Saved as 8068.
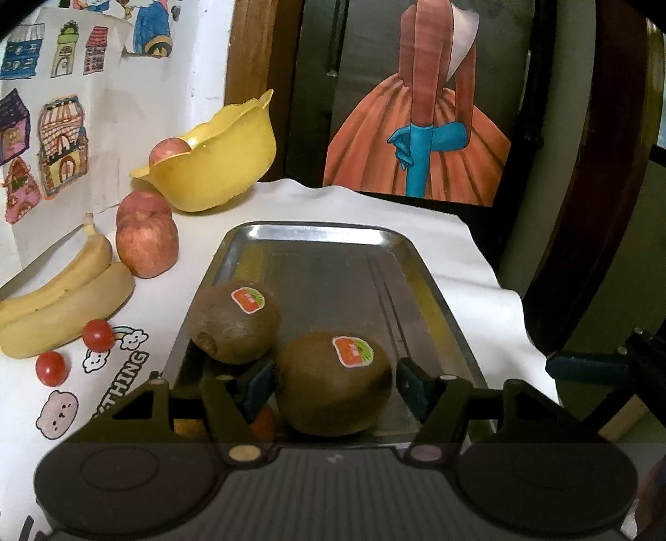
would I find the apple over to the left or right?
left
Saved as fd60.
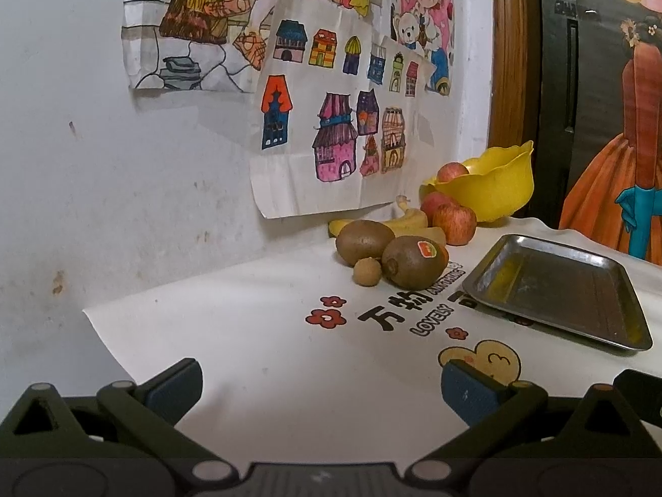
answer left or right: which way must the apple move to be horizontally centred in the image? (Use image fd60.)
left
